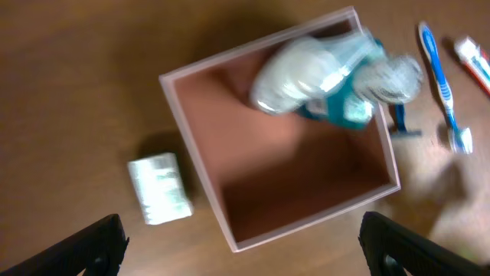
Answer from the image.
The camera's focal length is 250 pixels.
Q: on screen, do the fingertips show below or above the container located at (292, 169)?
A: below
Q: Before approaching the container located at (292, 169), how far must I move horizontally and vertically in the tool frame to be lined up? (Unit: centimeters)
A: 6.4 centimeters to the right, then 11.8 centimeters down
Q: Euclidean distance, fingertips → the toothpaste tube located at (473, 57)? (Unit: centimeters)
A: 40.4 centimeters
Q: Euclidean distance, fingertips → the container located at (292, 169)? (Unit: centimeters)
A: 25.7 centimeters
